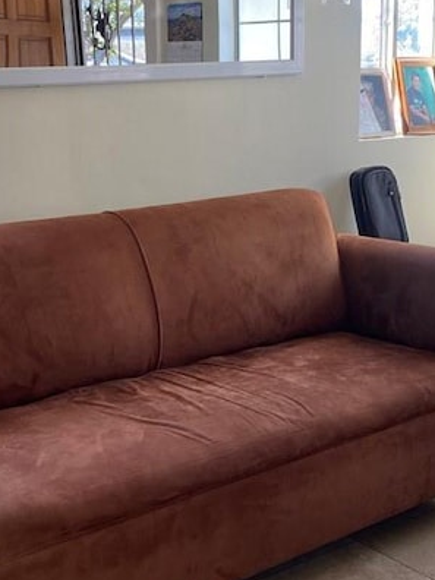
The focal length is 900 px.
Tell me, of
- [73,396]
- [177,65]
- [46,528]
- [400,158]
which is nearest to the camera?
[46,528]

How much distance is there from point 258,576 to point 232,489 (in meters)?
0.46

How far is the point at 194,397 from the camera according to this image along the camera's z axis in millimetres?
2469

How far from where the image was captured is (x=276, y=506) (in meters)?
2.33

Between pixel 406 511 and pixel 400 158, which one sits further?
pixel 400 158

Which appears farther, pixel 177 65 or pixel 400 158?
pixel 400 158

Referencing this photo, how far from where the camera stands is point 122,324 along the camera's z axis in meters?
2.64

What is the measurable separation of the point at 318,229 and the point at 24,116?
1.12 metres

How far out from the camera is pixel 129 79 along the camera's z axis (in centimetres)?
299

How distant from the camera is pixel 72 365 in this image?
252cm

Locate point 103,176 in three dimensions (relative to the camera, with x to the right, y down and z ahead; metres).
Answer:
(-0.39, -0.38, 3.01)

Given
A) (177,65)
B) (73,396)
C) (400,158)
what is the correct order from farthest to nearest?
(400,158) > (177,65) > (73,396)

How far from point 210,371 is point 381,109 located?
177 cm

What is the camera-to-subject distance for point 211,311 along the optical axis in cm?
287

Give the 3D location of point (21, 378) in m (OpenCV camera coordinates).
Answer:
(-0.53, 0.24, 2.41)

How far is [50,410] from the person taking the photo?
235 cm

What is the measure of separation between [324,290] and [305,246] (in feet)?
0.54

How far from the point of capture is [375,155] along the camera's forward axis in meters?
3.85

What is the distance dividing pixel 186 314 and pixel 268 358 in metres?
0.29

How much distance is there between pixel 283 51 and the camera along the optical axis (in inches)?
135

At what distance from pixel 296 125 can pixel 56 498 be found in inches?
81.2

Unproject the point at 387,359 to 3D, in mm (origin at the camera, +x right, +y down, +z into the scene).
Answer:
(518, 211, 2859)

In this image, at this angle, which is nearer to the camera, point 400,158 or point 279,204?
point 279,204
